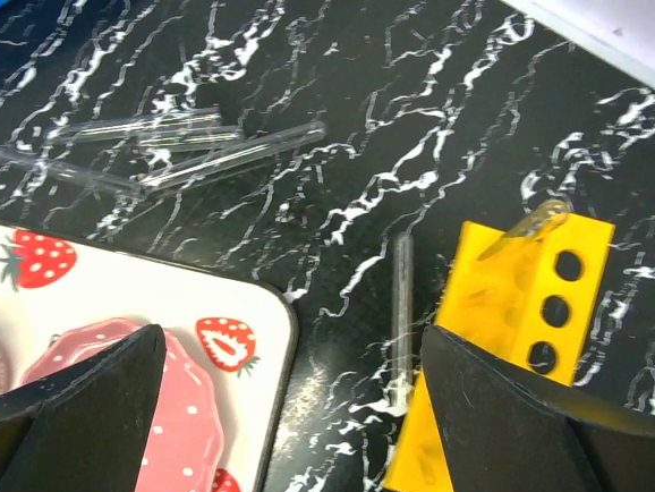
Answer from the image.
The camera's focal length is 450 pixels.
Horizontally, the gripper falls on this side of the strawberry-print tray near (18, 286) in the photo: right
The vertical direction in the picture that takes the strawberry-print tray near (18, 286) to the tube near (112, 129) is up.
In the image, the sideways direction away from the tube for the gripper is right.
